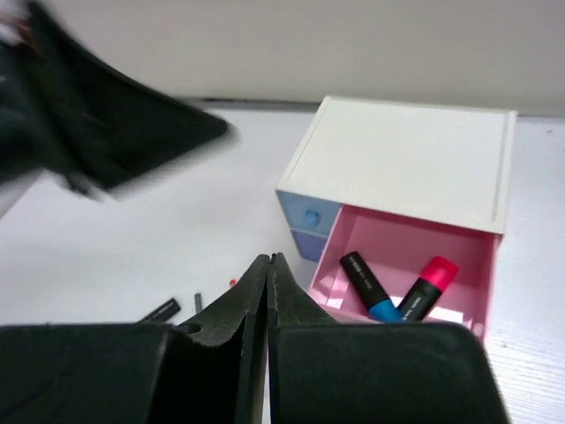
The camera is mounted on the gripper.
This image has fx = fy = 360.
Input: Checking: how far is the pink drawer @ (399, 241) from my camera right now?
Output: around 40.7 cm
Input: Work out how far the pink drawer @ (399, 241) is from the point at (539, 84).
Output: around 40.8 cm
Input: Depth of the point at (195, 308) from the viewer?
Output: around 50.6 cm
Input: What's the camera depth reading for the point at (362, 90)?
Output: around 69.1 cm
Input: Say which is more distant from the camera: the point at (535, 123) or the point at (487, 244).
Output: the point at (535, 123)
